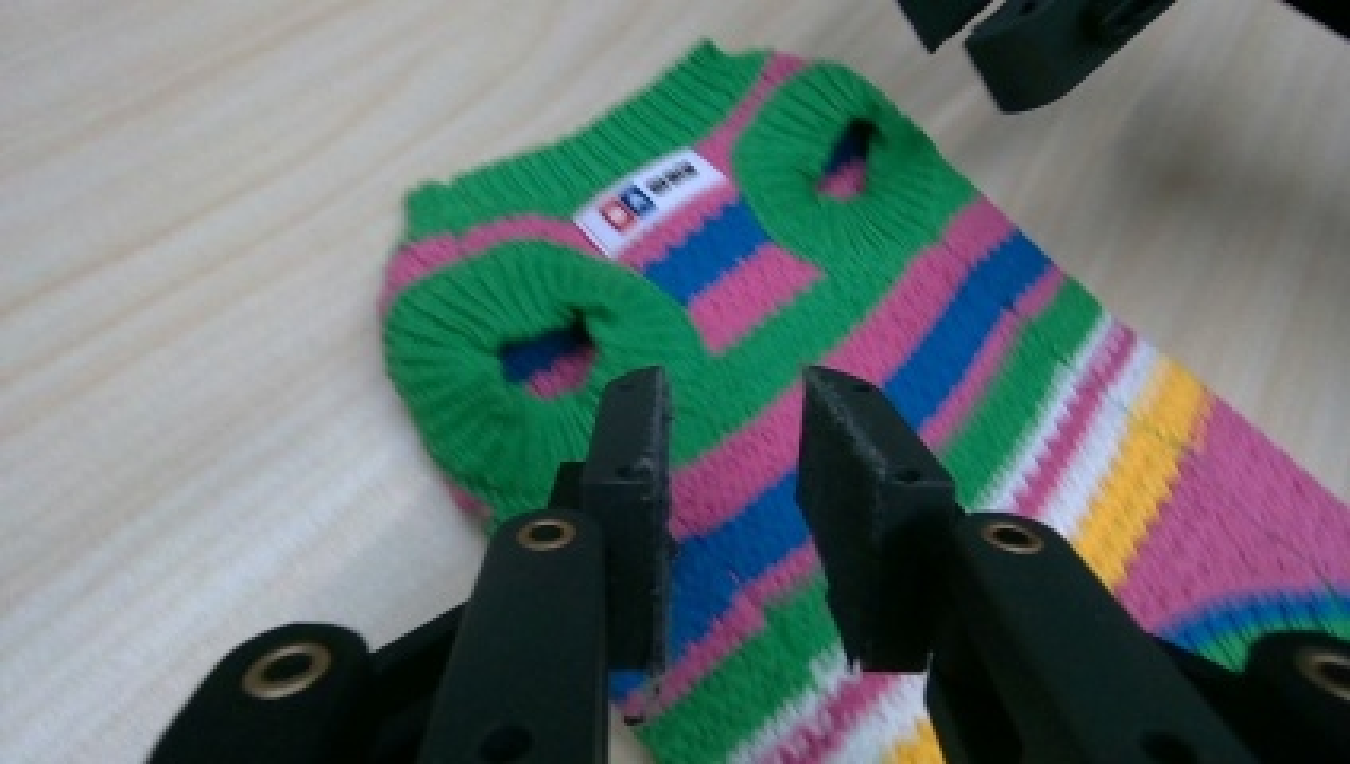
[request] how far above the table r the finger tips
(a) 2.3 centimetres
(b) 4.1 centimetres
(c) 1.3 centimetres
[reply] b
